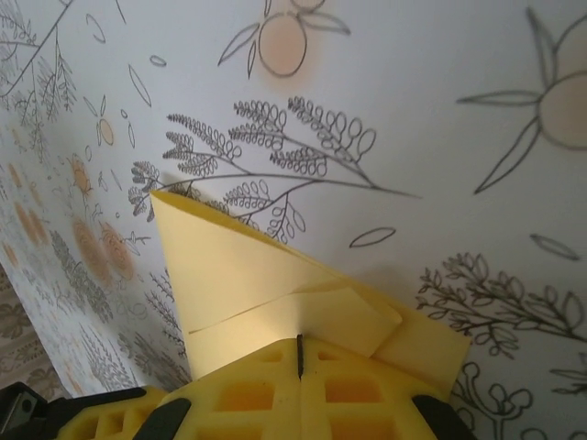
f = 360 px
Along the viewing axis, the spot at pixel (x=36, y=357) lies beyond the folded paper @ (x=229, y=266) by 56.4 cm.
Along the viewing axis, the spot at pixel (x=111, y=72) lies beyond the spot at pixel (x=265, y=194) by 2.7 cm.
Along the camera's viewing axis, the spot at pixel (x=234, y=60) is 7.3 cm out.
From the viewpoint of this photo, the spot at pixel (x=223, y=81) is 7.8 cm away.
The distance from the camera to the spot at pixel (x=346, y=151) is 6.4 cm.
Seen from the camera, the spot at pixel (x=184, y=24) lies at a depth of 7.9 cm.
The folded paper @ (x=229, y=266) and the spot at pixel (x=111, y=72) are 7.0 cm apart.
